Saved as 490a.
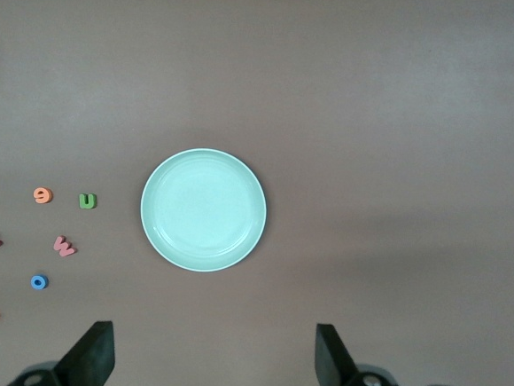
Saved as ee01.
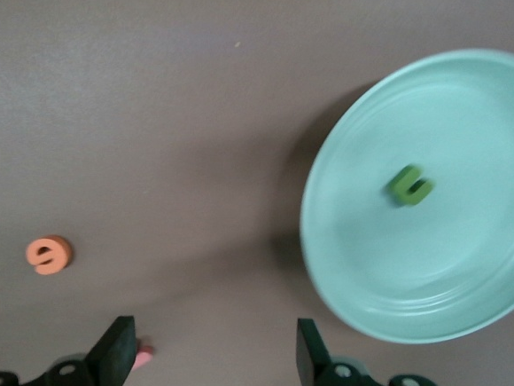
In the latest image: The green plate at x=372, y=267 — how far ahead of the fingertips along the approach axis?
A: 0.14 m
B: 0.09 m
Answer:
B
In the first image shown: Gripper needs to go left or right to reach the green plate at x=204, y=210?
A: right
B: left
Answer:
B
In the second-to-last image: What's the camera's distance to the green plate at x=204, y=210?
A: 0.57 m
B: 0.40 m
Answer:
A
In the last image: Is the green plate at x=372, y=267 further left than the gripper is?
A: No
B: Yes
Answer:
A
